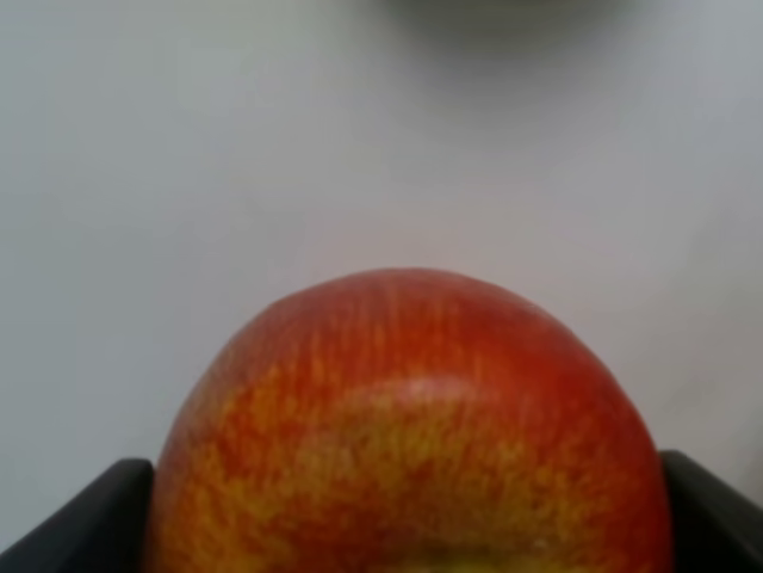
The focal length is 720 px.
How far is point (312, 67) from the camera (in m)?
0.137
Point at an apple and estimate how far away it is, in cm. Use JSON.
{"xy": [411, 431], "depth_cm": 8.6}
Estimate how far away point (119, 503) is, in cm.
10.1
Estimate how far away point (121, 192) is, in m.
0.141
